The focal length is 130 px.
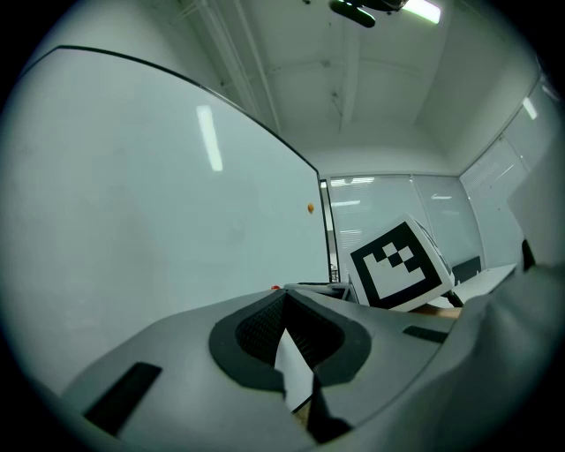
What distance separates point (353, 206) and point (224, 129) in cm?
165.1

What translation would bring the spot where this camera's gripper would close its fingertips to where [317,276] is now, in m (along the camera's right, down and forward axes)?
(0.099, 0.112, 0.292)

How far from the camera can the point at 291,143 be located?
6.646 ft

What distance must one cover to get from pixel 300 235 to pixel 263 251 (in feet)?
0.48

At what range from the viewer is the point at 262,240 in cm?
28.1

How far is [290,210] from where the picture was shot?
380mm

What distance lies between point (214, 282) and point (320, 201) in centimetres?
49.2

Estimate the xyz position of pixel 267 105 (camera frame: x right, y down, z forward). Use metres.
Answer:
(-0.257, -1.856, 1.649)

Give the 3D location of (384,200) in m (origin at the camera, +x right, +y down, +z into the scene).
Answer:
(1.313, -0.315, 1.483)

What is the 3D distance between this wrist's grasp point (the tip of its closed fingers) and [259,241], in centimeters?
17.6

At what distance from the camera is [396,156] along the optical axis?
1.56 m

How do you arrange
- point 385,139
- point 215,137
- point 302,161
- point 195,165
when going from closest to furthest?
point 195,165, point 215,137, point 302,161, point 385,139

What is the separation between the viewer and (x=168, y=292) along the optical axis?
0.441 ft

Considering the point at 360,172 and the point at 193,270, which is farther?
the point at 360,172

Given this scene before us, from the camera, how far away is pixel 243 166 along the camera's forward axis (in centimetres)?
28.7

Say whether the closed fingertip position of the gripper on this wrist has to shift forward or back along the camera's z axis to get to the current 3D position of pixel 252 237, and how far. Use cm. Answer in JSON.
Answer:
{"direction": "forward", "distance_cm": 15.4}

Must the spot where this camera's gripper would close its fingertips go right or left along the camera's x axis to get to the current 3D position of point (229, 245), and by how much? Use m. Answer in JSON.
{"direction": "left", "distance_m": 0.103}

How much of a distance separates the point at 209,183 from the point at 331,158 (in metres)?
2.01

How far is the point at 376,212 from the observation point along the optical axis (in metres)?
1.48

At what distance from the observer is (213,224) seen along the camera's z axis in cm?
21.0

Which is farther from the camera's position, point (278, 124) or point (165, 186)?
point (278, 124)

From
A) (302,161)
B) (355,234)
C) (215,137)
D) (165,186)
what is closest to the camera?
(165,186)

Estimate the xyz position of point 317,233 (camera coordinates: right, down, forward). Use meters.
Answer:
(0.120, 0.031, 0.464)

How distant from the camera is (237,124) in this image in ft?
0.99

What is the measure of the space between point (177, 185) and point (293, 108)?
246.5 cm

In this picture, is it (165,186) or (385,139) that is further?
(385,139)

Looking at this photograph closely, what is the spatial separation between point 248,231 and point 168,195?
15.5cm
